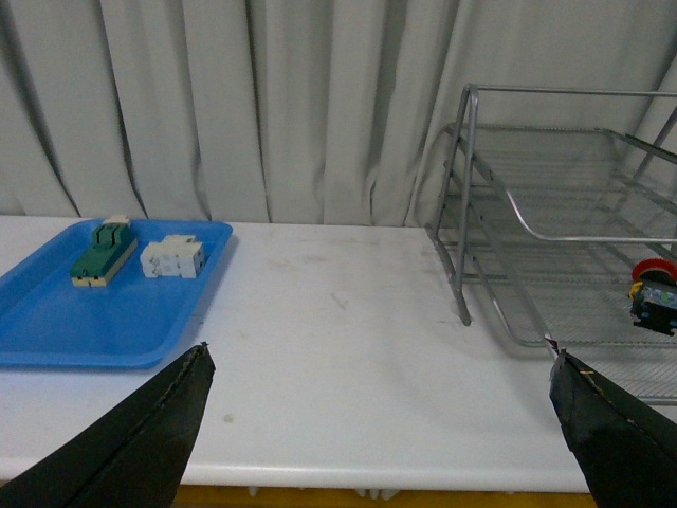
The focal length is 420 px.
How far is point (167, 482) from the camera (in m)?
0.08
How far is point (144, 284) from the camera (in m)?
0.57
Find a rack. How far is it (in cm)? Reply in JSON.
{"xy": [465, 211], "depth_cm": 51.4}
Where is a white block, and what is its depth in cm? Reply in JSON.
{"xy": [170, 256], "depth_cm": 56.6}
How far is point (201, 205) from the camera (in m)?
0.72
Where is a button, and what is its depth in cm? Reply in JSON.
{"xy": [654, 292], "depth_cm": 36.5}
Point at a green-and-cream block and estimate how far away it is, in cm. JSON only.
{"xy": [103, 251], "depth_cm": 58.2}
